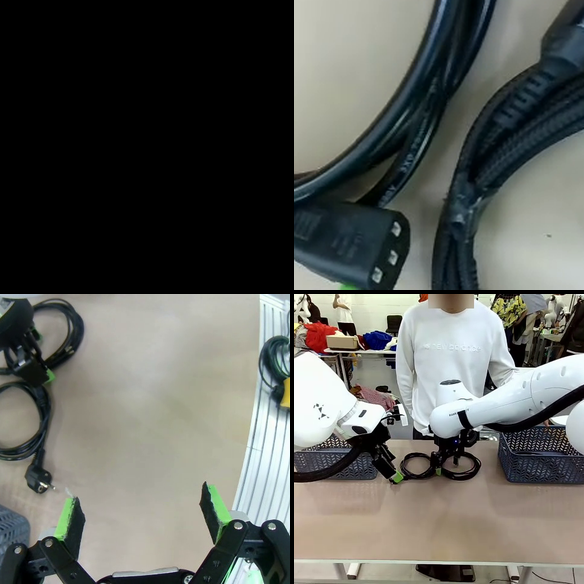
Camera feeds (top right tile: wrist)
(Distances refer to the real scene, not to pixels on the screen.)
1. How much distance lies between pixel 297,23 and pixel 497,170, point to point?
Approximately 7.1 cm
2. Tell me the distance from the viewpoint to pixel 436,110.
Approximately 12.6 cm
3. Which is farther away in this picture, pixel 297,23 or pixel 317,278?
Pixel 317,278
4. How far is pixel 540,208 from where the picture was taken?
Approximately 14.7 cm
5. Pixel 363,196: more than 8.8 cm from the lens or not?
Yes
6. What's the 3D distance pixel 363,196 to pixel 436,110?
Approximately 3.8 cm
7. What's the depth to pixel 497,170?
Approximately 12.7 cm
